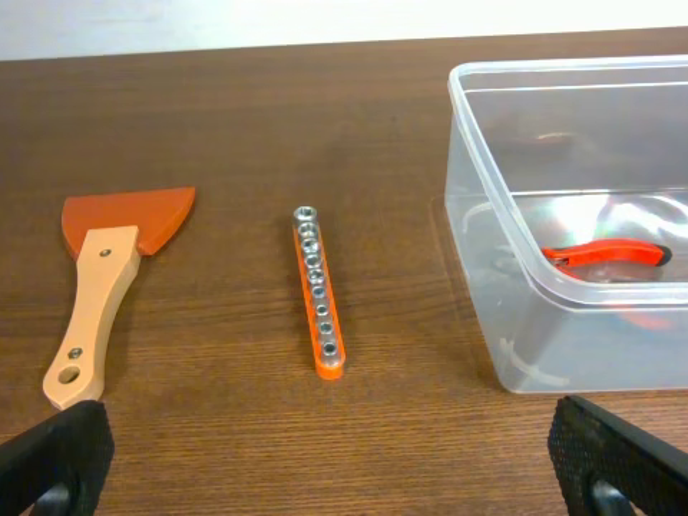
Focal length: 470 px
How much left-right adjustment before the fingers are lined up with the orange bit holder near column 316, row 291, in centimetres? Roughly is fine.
1 left
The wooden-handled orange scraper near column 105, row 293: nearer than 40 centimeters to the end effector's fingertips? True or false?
true
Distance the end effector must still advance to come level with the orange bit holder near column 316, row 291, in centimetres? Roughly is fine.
16
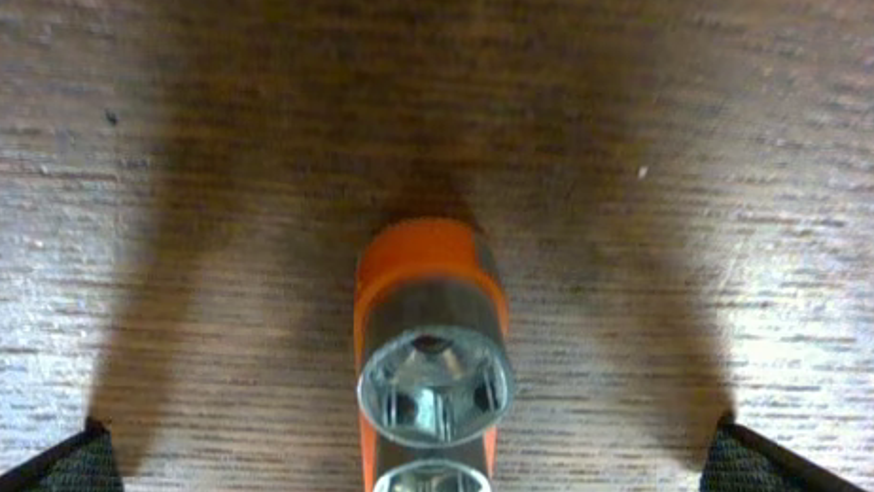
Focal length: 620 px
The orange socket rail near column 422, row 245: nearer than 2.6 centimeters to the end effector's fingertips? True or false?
false
